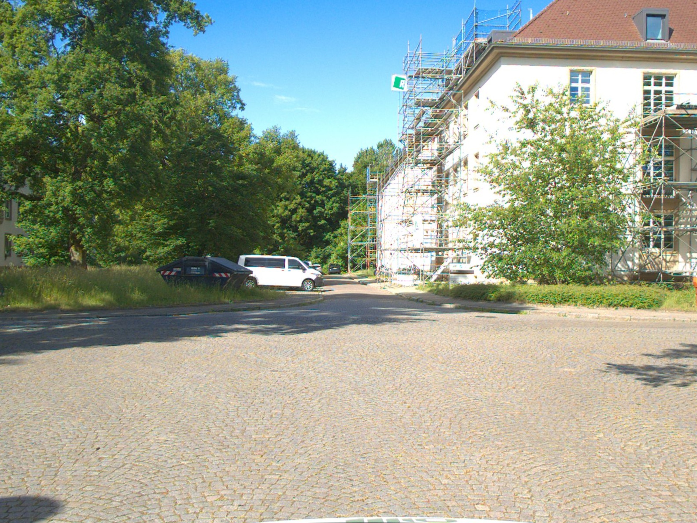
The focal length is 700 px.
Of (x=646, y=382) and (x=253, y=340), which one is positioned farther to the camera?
(x=253, y=340)

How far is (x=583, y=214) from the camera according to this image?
30.3 metres

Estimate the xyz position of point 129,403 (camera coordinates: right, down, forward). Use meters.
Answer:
(-2.44, 1.51, 7.91)

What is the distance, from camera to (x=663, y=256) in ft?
119

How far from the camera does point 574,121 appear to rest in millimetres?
32191

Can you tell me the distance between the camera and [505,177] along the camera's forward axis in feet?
107

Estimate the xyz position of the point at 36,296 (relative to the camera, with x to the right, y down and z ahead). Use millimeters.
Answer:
(-10205, 1097, 23234)

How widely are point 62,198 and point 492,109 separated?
81.5 ft

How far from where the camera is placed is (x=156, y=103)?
42244 mm

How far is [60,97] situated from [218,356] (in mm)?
35629

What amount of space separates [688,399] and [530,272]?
21.9 meters

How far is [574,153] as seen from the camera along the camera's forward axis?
2822cm

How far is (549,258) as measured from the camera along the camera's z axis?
94.9ft

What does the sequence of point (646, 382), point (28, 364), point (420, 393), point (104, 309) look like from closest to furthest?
point (420, 393), point (646, 382), point (28, 364), point (104, 309)

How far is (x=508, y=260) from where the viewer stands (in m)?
29.5

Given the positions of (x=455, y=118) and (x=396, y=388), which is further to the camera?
(x=455, y=118)

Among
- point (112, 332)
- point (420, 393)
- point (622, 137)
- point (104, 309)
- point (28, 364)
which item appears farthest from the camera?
point (622, 137)

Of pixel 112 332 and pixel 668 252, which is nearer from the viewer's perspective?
pixel 112 332

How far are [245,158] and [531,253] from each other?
1681 inches

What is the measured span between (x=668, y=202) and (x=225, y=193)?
3345cm

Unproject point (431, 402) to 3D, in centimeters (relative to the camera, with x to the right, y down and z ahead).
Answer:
(96, 155, 814)

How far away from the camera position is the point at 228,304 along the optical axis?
88.1 feet

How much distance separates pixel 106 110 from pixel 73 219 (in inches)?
283
